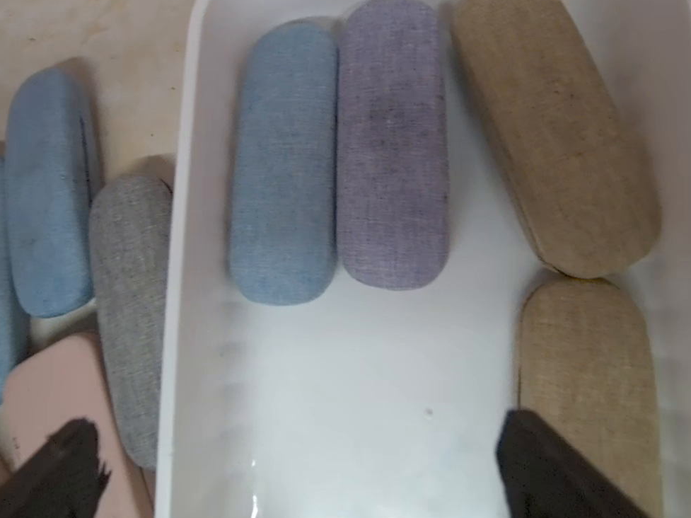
Physically, the blue case located at [49, 135] is about 16.3 cm in length.
From where the picture was taken, the blue case located at [49, 135] is about 32.7 cm away.
The width across the blue case located at [49, 135] works out to 6.1 cm.
Seen from the camera, the white tray lies at a depth of 26.5 cm.
